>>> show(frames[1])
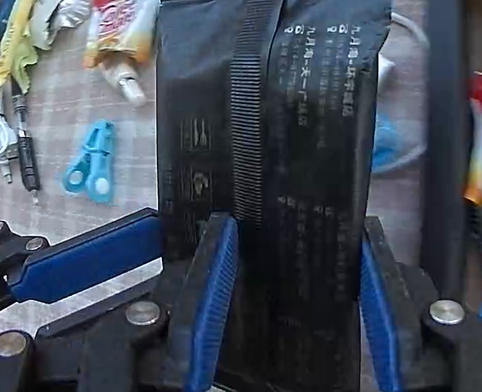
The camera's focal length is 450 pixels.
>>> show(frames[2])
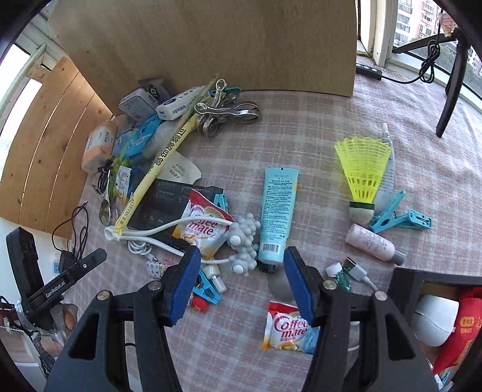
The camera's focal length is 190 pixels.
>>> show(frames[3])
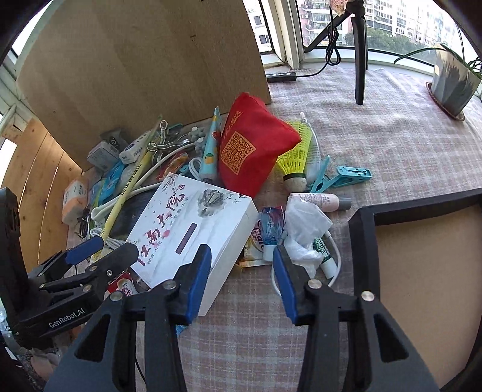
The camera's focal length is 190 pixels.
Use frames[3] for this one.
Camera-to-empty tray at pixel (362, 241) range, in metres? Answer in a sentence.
Relative to the camera, the empty tray at pixel (362, 241) sits at a depth of 0.141 m.
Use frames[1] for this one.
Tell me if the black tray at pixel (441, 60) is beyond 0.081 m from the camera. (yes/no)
Yes
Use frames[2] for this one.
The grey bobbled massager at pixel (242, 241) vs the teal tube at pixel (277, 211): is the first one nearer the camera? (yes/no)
Yes
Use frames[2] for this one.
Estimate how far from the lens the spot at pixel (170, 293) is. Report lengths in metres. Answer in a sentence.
In camera coordinates, the spot at pixel (170, 293) has a depth of 0.070 m.
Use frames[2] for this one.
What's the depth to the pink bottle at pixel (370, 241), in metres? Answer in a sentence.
Judging by eye, the pink bottle at pixel (370, 241) is 0.137 m from the camera.
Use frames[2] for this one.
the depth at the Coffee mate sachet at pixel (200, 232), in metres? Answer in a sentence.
The Coffee mate sachet at pixel (200, 232) sits 0.186 m from the camera.
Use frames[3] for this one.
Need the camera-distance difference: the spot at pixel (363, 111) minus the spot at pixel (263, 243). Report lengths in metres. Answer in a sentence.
The spot at pixel (363, 111) is more remote from the camera than the spot at pixel (263, 243) by 0.039 m.
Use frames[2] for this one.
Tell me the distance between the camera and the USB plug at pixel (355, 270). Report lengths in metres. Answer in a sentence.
The USB plug at pixel (355, 270) appears at a camera distance of 0.144 m.
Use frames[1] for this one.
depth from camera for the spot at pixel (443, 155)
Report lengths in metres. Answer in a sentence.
The distance from the camera to the spot at pixel (443, 155) is 0.137 m.
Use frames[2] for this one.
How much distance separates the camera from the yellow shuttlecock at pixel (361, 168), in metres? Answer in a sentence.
The yellow shuttlecock at pixel (361, 168) sits 0.141 m from the camera.
